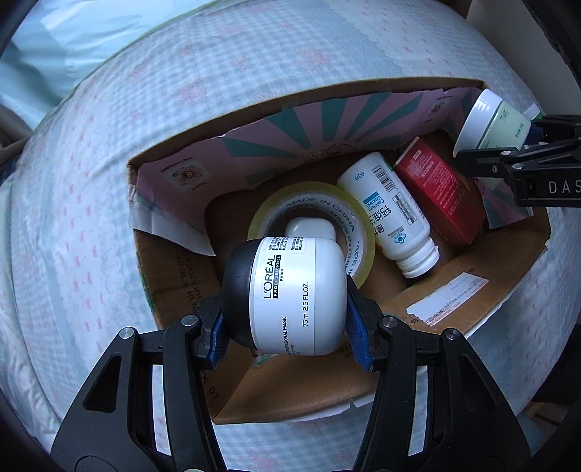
Checking point [155, 119] against point [173, 248], the one with less depth is point [173, 248].
In camera coordinates, point [281, 309] has a depth of 7.8 centimeters.
Comparing how far point [119, 158] and point [389, 320] are from the camera, the nearer is point [389, 320].
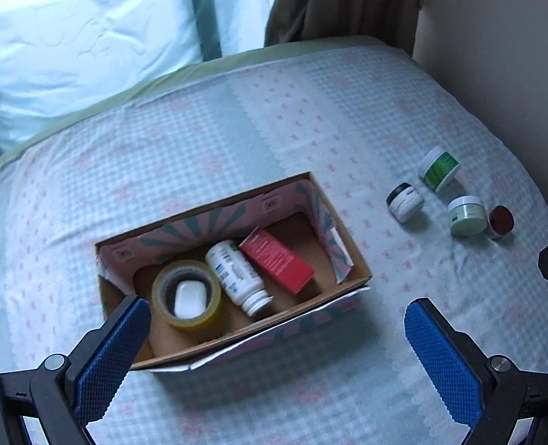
Checking point [415, 147] against the dark-lidded white jar located at [404, 201], the one with less depth is the dark-lidded white jar located at [404, 201].
In camera coordinates, the small red-topped jar located at [501, 222] has a depth of 42.7 centimeters.
Comparing how far point [118, 36] and the open cardboard box located at [150, 282] are from the camera, the nearer is the open cardboard box located at [150, 282].
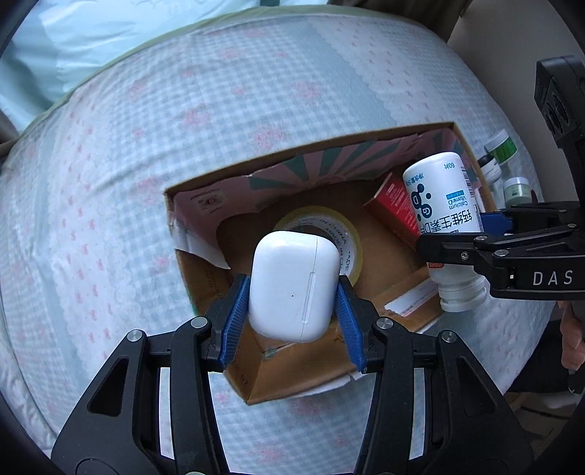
Checking the pale blue checked cover located at [183, 110] against the bottle located at [442, 205], the one with less depth is the bottle.
In camera coordinates, point [235, 65] has a depth of 29.6 centimeters.
Comparing how far the yellow tape roll located at [329, 227] and the open cardboard box located at [205, 278] are from the camera, the nearer is the open cardboard box.
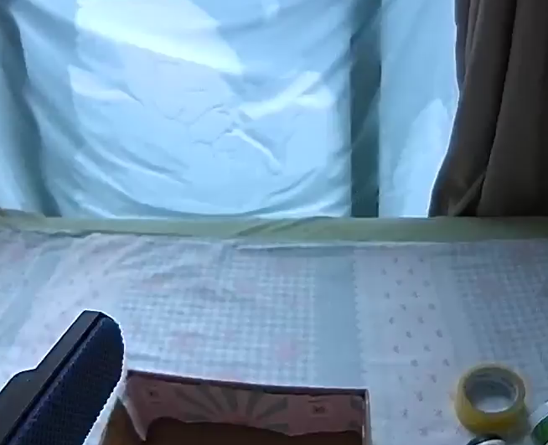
Checking the bed located at [258, 296] against the blue cloth located at [207, 78], the one with less depth is the bed.
In camera coordinates, point [211, 93] has a depth of 122.5 centimeters.
Comparing how far point [3, 437] and point [4, 282] are from the camera, the nearer is point [3, 437].
